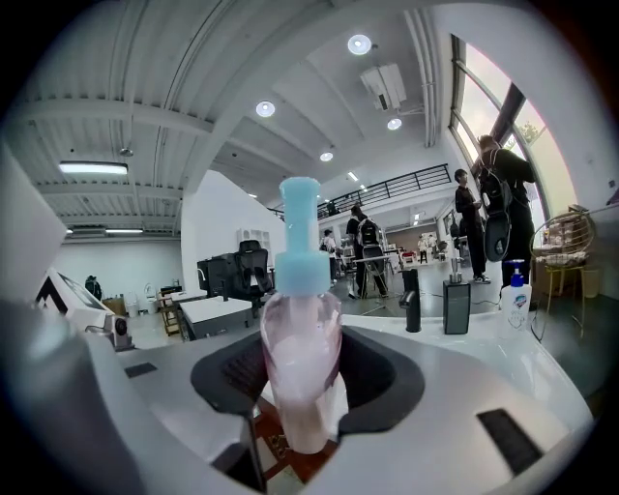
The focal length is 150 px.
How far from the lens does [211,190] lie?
3126 millimetres

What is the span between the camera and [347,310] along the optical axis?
5.893ft

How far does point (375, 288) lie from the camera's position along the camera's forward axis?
8.688ft

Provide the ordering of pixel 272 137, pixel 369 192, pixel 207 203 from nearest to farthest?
pixel 207 203 < pixel 272 137 < pixel 369 192

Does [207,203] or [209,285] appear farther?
[207,203]

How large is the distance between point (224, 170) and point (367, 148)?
21.078 ft

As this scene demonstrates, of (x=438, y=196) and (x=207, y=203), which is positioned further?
(x=438, y=196)

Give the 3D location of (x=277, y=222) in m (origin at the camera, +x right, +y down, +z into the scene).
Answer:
(-1.145, -1.122, 5.033)

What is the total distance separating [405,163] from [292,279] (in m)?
6.94

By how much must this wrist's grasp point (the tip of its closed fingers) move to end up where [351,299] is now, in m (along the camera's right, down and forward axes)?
(0.697, 0.680, 2.198)

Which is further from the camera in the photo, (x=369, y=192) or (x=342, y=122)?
(x=369, y=192)

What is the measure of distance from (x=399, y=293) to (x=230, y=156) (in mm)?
7392

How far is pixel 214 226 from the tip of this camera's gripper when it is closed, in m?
3.80

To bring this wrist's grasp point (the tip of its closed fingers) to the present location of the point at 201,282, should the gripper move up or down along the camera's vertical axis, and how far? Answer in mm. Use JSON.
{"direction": "down", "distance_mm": 457}

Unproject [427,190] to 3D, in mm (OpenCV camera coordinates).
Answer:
(4221, -2277, 4142)

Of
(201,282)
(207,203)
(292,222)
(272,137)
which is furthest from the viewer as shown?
(272,137)

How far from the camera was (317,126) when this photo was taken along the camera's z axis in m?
4.59

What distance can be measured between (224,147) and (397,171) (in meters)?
6.99

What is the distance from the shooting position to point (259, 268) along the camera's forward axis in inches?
82.48

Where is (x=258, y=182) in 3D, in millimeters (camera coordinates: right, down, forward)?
(-2742, -3914, 7201)

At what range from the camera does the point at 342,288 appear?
10.569 feet

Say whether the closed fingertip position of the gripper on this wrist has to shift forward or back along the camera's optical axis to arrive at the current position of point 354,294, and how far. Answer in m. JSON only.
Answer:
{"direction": "forward", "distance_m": 2.399}

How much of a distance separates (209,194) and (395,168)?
21.512 ft

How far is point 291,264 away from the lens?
6.3cm

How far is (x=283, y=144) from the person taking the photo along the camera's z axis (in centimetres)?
534.7

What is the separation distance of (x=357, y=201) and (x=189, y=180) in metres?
6.32

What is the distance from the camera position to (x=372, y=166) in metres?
5.47
